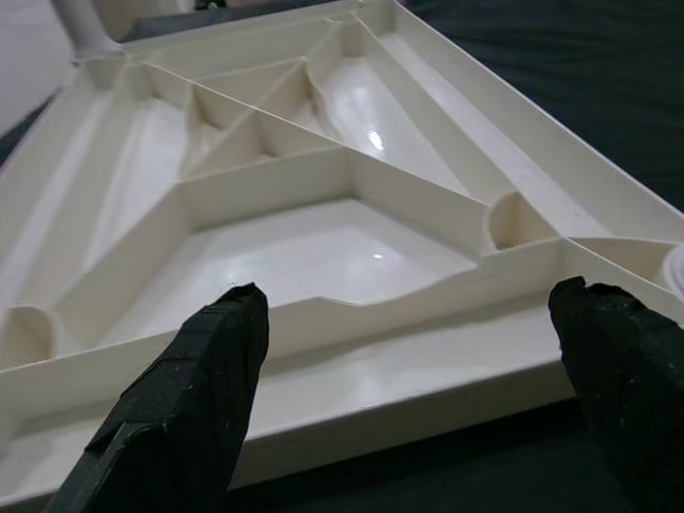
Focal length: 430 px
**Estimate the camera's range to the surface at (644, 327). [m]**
It's 0.073 metres away.

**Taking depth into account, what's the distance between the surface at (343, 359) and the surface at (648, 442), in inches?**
It's about 3.3 inches.

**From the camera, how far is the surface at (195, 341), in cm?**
I'd estimate 7.3 centimetres.

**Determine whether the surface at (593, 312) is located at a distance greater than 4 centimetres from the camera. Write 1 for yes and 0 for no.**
1

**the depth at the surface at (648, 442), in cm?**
Estimated at 6.7 centimetres.

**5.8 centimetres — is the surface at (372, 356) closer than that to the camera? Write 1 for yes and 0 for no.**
0

